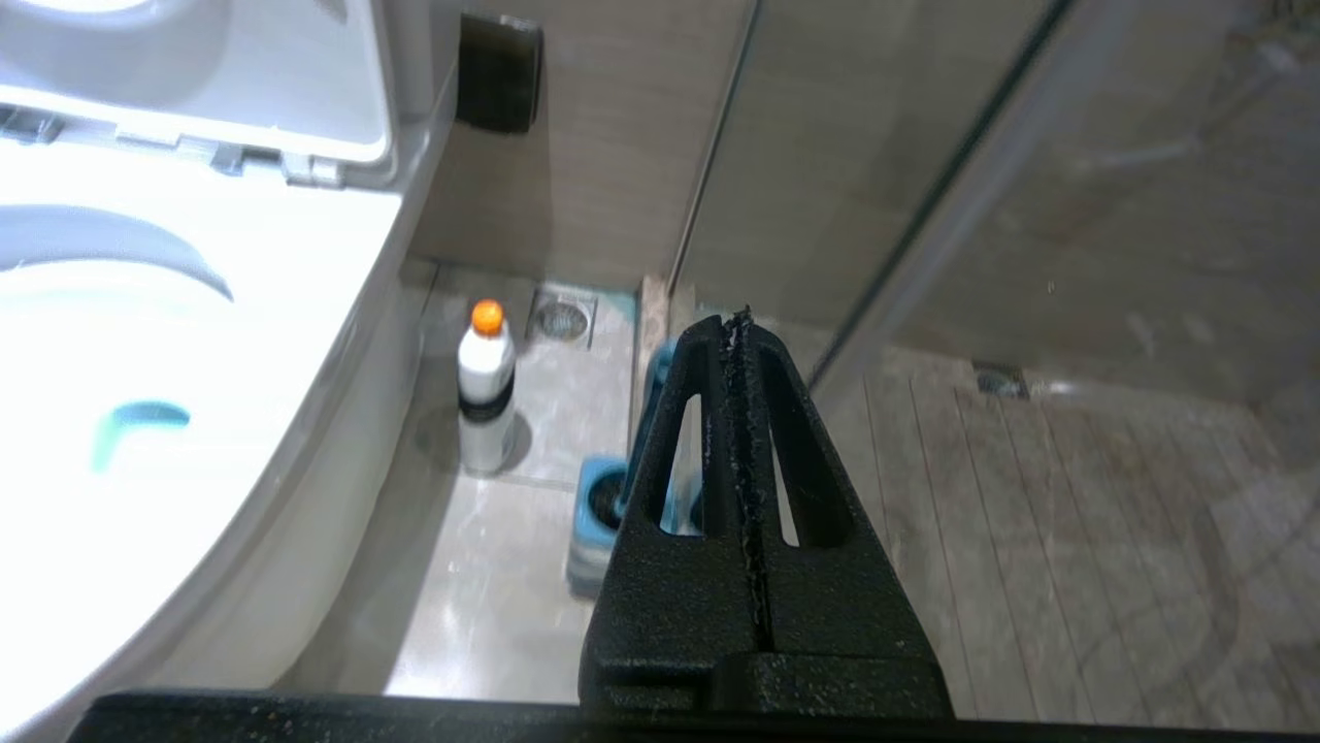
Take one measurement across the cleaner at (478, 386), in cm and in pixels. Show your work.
Real size ≈ 5.9 cm
Opposite edges: (458, 386), (513, 386)
Size in the image = 513 - 458 = 55 px
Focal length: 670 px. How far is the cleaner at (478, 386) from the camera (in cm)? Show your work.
Depth = focal length × real size / size in the image = 670 × 5.9 / 55 = 71.9 cm
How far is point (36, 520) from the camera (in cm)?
50.9
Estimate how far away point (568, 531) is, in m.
0.841
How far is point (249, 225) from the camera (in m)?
0.503
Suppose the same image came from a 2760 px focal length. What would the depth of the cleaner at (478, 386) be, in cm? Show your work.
Depth = focal length × real size / size in the image = 2760 × 5.9 / 55 = 296.1 cm
